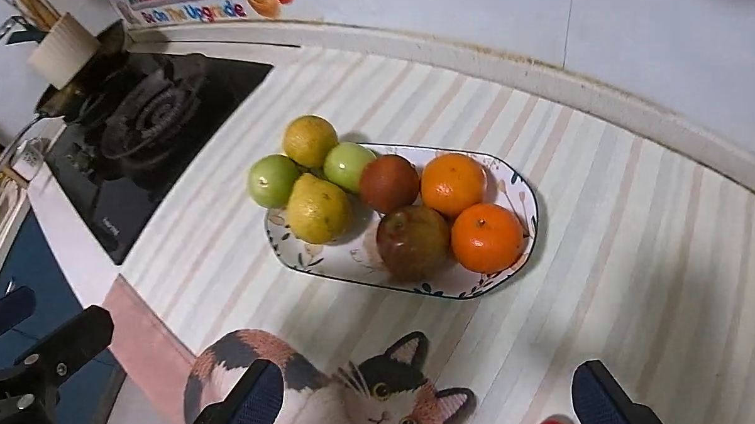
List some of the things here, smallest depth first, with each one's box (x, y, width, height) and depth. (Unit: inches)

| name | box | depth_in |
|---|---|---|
| reddish brown fruit | [376, 205, 73, 76] | 12.2 |
| orange fruit | [451, 204, 73, 70] | 12.2 |
| reddish brown fruit | [359, 155, 60, 59] | 13.0 |
| green fruit | [286, 173, 65, 71] | 13.2 |
| orange fruit | [421, 153, 66, 65] | 13.3 |
| green fruit | [248, 155, 52, 53] | 13.5 |
| green fruit | [283, 115, 55, 54] | 14.2 |
| green fruit | [324, 143, 52, 50] | 14.3 |
| white patterned plate | [266, 144, 272, 155] | 14.6 |
| black gas stove | [46, 54, 226, 209] | 19.7 |

